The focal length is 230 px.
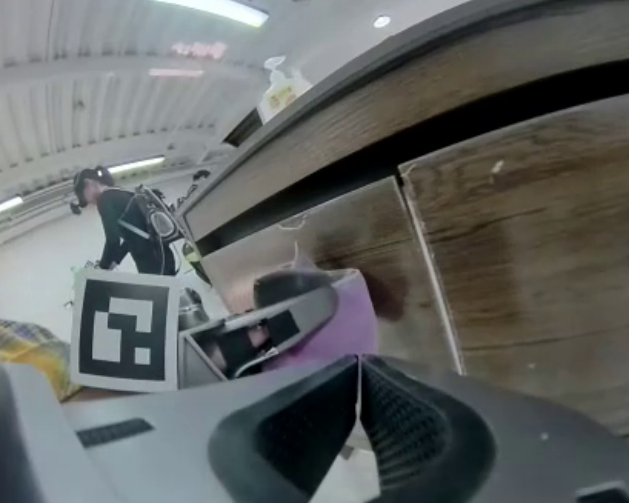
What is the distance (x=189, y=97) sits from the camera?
3.04 metres

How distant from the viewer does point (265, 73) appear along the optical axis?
123.24 inches

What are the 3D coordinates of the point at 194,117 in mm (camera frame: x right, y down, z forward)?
(-2162, -2271, 3610)

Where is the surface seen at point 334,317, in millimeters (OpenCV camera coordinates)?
(17, 59, 206)

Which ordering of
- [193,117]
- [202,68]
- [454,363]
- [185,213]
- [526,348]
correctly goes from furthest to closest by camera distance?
[193,117], [202,68], [185,213], [454,363], [526,348]

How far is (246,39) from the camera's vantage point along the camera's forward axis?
90.46 inches

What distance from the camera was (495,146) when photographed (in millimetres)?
125

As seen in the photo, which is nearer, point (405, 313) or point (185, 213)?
point (405, 313)

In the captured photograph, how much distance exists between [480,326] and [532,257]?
0.281 ft

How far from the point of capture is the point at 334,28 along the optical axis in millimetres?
2302

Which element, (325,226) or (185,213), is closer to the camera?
(325,226)

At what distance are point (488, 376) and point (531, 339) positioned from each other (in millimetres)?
71

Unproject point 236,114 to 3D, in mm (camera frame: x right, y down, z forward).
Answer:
(-1493, -2439, 3852)

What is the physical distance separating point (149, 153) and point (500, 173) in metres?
4.89

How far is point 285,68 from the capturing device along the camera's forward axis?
9.498 ft

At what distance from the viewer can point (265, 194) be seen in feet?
0.87

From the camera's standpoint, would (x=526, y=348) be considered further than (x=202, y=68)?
No

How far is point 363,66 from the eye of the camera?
0.474ft

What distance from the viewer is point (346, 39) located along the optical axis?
2420 millimetres

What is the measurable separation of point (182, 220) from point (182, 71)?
301.8cm

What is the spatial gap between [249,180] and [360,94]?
0.530ft

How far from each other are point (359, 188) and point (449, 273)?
11.2 cm

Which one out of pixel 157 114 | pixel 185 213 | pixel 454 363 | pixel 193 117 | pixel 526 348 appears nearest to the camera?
pixel 526 348
